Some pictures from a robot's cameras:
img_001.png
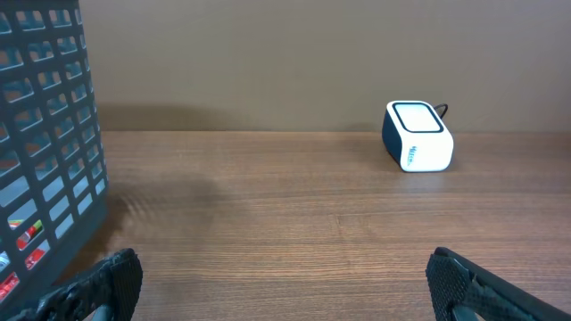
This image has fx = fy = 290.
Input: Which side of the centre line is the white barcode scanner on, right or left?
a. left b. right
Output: b. right
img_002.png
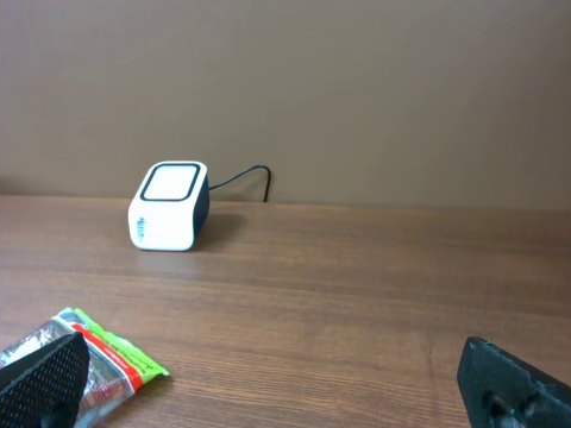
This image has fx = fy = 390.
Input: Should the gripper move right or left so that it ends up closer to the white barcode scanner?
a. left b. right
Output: a. left
